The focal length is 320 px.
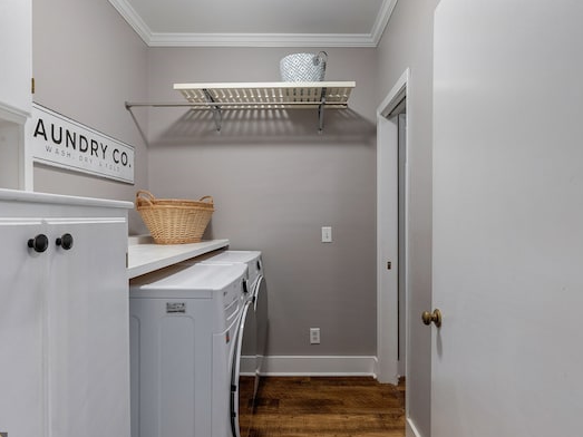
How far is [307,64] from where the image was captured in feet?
6.66

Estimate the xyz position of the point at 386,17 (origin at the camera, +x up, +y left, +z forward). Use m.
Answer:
(1.27, -0.60, 2.03)

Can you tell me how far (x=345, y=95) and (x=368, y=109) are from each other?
12.5 inches

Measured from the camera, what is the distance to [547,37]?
55cm

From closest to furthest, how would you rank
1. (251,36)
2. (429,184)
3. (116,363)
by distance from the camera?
1. (116,363)
2. (429,184)
3. (251,36)

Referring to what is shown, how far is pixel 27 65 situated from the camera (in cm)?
93

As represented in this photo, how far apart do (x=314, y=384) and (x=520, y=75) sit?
2224 mm

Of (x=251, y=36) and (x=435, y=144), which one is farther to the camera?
(x=251, y=36)

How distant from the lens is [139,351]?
1.07 m

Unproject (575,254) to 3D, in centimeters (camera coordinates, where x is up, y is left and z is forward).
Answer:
(-6, -44, 50)

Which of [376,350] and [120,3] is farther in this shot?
[376,350]

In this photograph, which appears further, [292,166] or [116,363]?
[292,166]

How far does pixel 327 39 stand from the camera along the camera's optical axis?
2350mm

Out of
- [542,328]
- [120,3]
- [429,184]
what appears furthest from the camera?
[120,3]

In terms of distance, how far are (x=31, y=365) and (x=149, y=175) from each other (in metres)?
2.00

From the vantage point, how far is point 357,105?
2392mm

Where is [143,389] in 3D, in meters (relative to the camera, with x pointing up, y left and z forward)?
(-0.57, 0.49, 1.07)

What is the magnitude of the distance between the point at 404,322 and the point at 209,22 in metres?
2.50

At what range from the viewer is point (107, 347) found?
32.8 inches

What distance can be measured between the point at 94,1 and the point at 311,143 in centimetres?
151

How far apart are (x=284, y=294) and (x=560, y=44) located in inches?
84.6

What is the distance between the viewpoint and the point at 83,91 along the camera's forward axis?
169cm

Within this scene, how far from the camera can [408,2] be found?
64.5 inches
